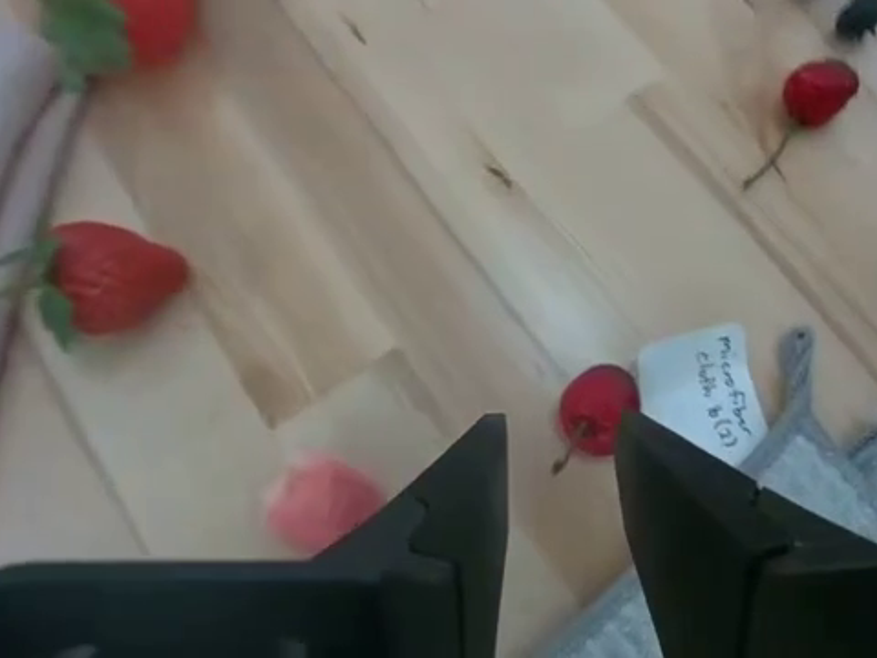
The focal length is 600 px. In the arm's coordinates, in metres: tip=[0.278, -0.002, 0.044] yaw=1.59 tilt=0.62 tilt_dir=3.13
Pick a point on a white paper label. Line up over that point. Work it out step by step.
White paper label: at (706, 397)
Where the gripper would land: (536, 452)
Offset right in the picture ≈ 0.049 m
Offset up in the picture ≈ 0.016 m
Picture right, in the arm's axes = (cos(yaw), sin(yaw)) = (cos(1.59), sin(1.59)) = (-0.019, 1.000)
Picture up, in the arm's axes = (-sin(yaw), cos(yaw)) = (-1.000, -0.019)
Move = offset right · picture right + offset up · picture up = 0.049 · (-0.019, 1.000) + 0.016 · (-1.000, -0.019) = (-0.017, 0.049) m
New position = tip + move = (0.278, -0.002) + (-0.017, 0.049) = (0.261, 0.047) m
Distance to move = √((-0.017)² + 0.049²) = 0.052 m
Lined up to begin with (within 0.02 m)? 0.052 ≥ 0.02, so no
